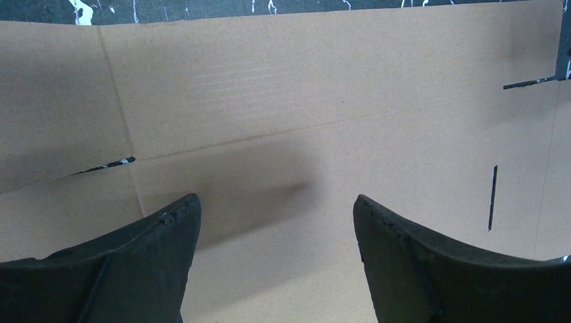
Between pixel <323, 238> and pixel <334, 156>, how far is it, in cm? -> 5.4 cm
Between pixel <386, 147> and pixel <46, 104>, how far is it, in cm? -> 18.0 cm
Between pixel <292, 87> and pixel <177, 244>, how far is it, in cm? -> 9.6 cm
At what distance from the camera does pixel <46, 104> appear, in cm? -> 11.9 cm
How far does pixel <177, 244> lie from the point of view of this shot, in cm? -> 11.5 cm
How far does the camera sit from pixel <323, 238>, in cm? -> 18.6 cm
